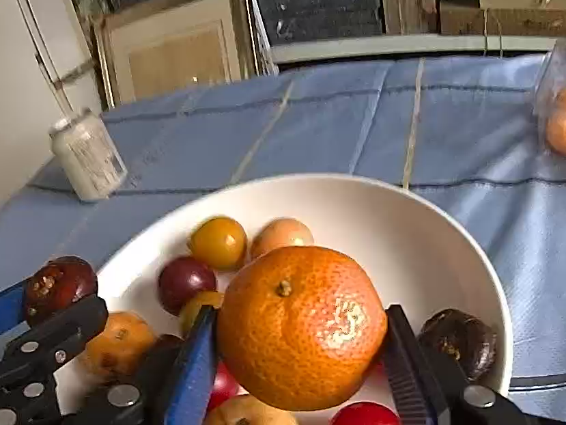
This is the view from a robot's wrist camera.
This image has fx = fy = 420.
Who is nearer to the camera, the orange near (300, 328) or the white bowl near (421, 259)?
The orange.
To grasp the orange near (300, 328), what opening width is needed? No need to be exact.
Roughly 4 cm.
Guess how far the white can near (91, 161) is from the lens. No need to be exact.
Roughly 40 cm.
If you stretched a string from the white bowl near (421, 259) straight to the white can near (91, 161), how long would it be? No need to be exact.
Roughly 34 cm.
